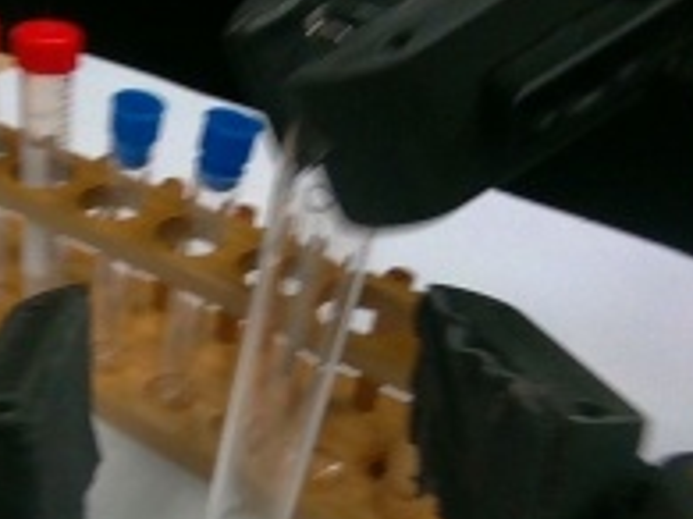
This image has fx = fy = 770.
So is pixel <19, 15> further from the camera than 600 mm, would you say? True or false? True
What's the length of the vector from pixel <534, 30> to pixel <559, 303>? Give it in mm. Close to 320 mm.
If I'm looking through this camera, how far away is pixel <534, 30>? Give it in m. The camera is 0.092 m from pixel <534, 30>.
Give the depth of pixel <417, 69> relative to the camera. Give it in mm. The camera is 87 mm from pixel <417, 69>.
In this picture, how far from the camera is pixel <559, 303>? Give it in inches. Looks like 15.7 in.
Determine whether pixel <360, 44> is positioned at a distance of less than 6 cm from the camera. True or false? False
